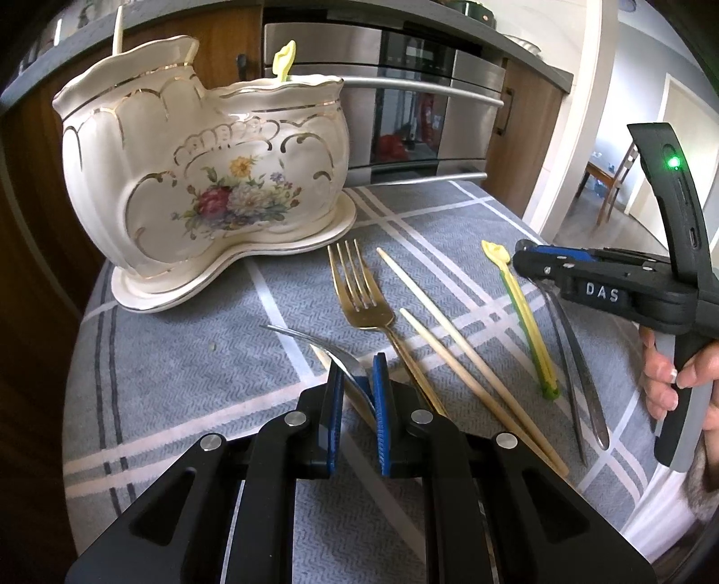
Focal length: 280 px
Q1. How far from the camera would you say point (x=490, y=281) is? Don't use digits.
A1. Nineteen centimetres

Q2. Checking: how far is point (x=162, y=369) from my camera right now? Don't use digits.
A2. Twelve centimetres

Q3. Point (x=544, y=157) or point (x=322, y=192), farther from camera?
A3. Point (x=544, y=157)

